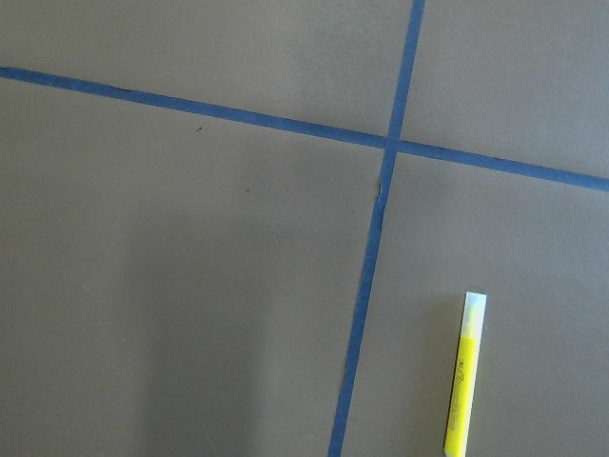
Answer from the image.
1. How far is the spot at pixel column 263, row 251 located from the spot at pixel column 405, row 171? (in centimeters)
13.5 centimeters
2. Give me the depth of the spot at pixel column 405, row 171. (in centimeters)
36.5 centimeters
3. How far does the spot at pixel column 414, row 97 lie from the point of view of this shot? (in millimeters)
368 millimeters
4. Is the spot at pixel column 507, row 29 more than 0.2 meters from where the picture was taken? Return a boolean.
True
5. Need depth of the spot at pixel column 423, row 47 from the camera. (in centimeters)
37.0 centimeters
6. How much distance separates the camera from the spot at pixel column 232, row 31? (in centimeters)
37.0 centimeters
